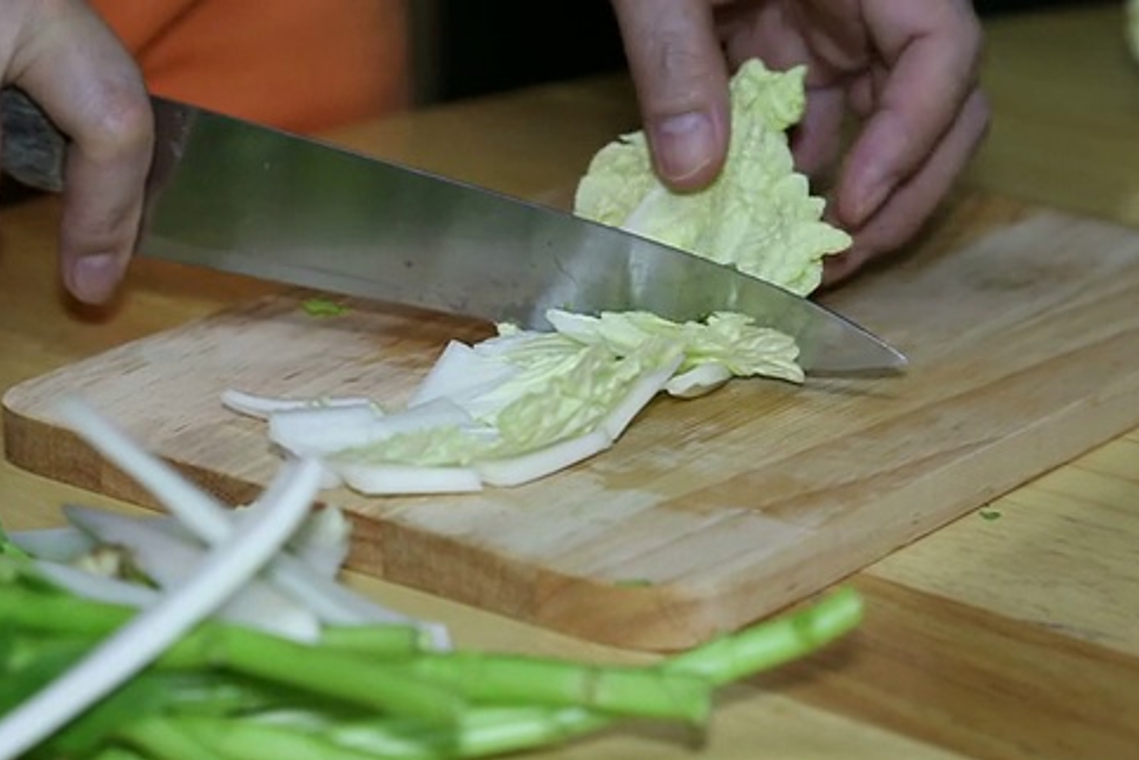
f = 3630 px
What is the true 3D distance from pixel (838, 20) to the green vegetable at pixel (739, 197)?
Roughly 0.089 m.

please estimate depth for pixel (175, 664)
Roughly 0.692 m.

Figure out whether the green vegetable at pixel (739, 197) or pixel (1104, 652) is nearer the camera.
Pixel (1104, 652).

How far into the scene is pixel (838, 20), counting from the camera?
Roughly 0.991 m.

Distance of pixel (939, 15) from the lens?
Roughly 0.955 m.

